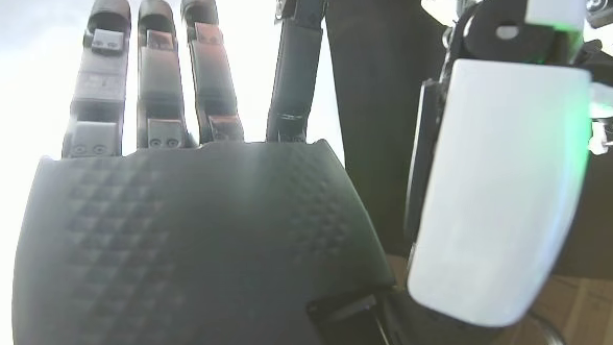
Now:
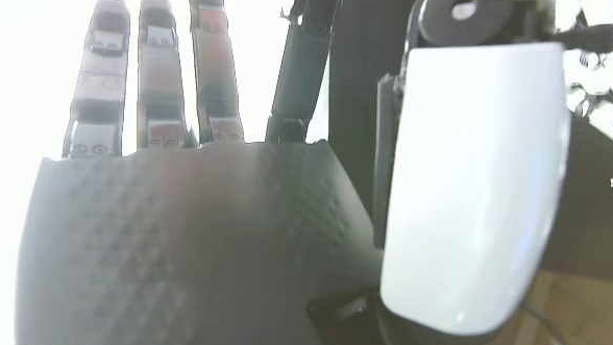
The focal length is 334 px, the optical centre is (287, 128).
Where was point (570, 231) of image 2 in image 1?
[604, 234]
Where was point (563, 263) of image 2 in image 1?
[605, 268]
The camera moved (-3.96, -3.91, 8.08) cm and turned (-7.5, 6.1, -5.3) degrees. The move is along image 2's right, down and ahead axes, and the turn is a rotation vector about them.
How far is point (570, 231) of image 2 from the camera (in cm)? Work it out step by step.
Match in image 1: (604, 234)
Lens distortion: too large to triangulate
Depth: about 77.0 cm
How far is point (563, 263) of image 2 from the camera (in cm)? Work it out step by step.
Match in image 1: (605, 268)
Lens distortion: too large to triangulate
Depth: about 81.8 cm
